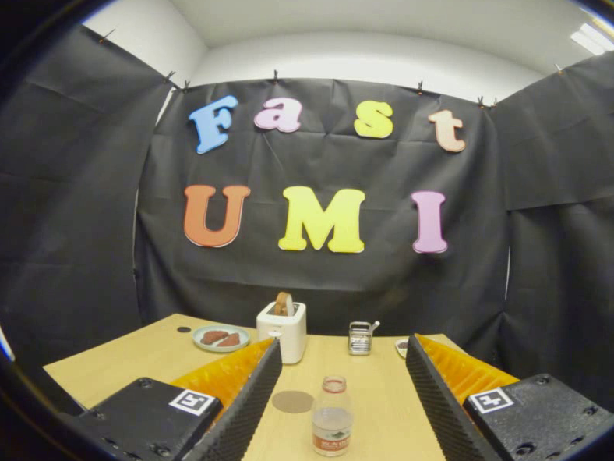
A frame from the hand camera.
The picture puts point (x=266, y=157) at a depth of 114.9 centimeters.
The picture puts point (x=456, y=232) at a depth of 96.7 centimeters.
The picture puts point (x=167, y=182) at a depth of 119.7 centimeters.
